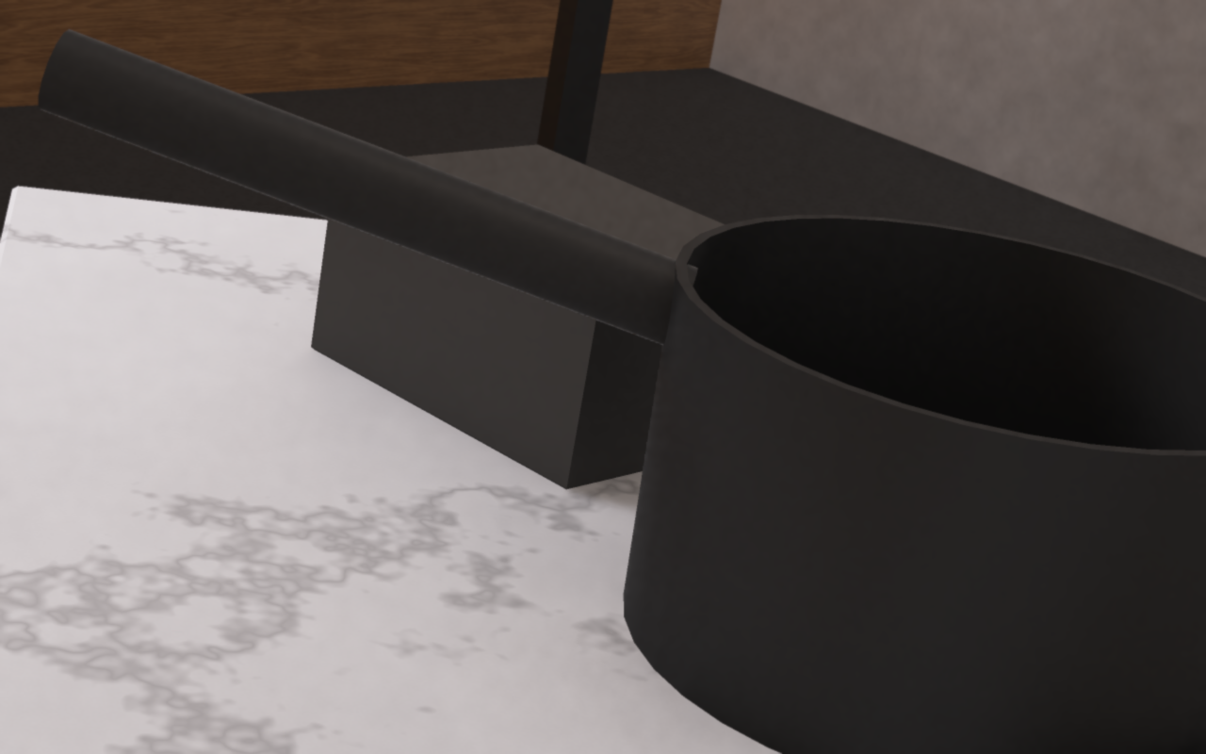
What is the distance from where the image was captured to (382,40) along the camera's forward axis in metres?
3.736

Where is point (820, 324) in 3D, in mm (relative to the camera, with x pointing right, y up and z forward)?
(63, 15, 686)

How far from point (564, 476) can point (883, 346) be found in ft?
0.332

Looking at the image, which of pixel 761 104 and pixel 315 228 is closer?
pixel 315 228

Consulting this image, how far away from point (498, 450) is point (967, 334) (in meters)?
0.145

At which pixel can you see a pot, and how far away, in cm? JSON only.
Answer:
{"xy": [813, 485], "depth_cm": 55.0}

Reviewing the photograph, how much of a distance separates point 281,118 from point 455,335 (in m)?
0.140

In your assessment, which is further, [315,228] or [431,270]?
[315,228]

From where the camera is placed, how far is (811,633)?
0.560m

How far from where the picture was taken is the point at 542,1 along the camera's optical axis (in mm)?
3948

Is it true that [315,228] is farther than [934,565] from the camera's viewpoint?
Yes

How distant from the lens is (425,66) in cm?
381.9

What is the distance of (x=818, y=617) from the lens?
0.558m

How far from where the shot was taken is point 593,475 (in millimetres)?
709

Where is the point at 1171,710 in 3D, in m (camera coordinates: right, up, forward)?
(0.136, -0.080, 0.569)

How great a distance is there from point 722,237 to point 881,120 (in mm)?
3443

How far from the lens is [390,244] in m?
0.742

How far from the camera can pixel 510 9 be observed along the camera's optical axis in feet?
12.808
